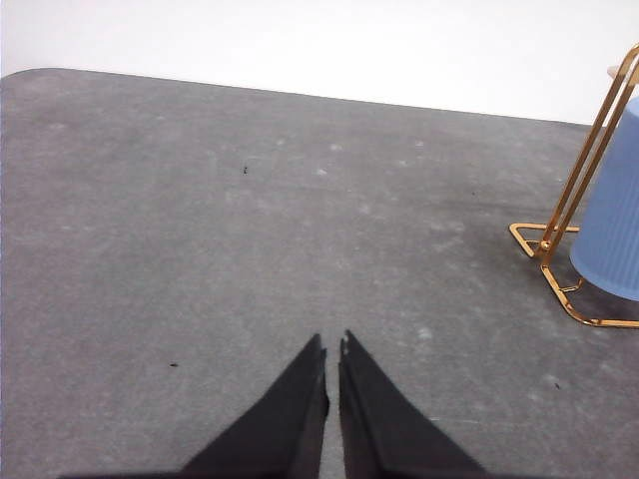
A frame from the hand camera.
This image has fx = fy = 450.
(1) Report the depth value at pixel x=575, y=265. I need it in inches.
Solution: Approximately 12.6 inches
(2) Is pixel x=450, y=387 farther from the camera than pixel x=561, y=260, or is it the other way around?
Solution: Pixel x=561, y=260
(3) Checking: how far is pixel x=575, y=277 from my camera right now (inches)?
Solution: Approximately 14.4 inches
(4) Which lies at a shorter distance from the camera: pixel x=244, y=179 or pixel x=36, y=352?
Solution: Pixel x=36, y=352
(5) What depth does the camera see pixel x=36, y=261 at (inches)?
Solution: Approximately 12.0 inches
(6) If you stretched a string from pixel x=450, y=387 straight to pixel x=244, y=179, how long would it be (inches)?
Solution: Approximately 10.9 inches
